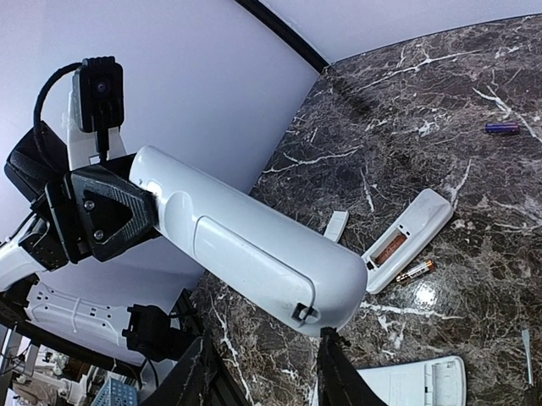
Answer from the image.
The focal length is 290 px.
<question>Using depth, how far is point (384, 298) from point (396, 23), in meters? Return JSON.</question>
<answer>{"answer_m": 0.541}</answer>
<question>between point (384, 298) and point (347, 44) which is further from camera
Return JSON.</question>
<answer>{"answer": "point (347, 44)"}</answer>
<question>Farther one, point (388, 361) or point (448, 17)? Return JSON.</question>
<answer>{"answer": "point (448, 17)"}</answer>
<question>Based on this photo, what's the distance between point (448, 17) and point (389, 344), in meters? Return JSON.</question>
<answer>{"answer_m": 0.560}</answer>
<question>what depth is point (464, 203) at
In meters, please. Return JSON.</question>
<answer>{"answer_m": 0.260}</answer>
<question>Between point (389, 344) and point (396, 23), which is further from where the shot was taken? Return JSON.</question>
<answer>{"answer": "point (396, 23)"}</answer>
